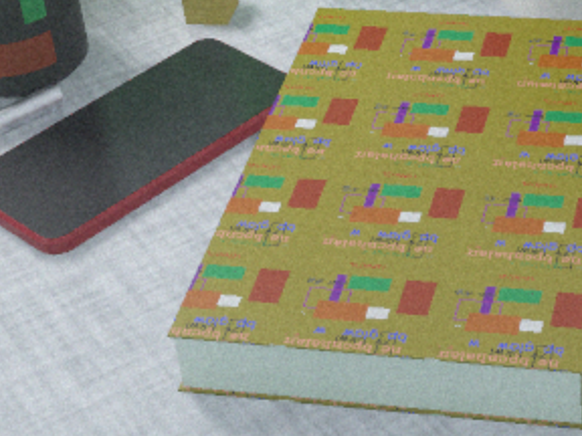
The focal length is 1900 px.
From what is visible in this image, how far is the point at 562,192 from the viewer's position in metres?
0.727

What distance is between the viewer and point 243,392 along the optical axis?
2.295ft

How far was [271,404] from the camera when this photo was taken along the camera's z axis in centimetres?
69.4

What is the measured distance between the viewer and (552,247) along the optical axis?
702 millimetres

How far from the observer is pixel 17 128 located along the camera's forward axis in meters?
0.853

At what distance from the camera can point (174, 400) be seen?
2.303ft

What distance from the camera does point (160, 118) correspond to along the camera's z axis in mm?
832

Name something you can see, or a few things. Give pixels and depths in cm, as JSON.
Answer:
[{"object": "book", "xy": [429, 221], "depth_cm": 72.3}]
